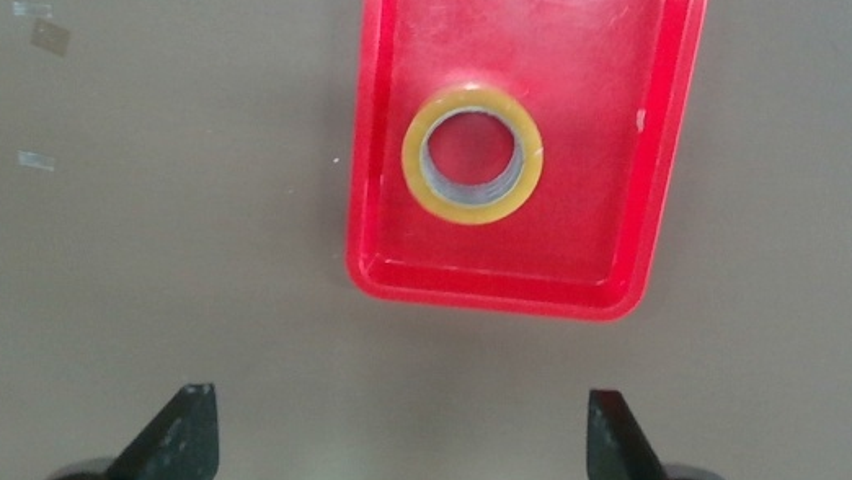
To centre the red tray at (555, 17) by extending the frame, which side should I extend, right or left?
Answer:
right
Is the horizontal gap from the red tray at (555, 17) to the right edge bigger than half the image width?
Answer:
no
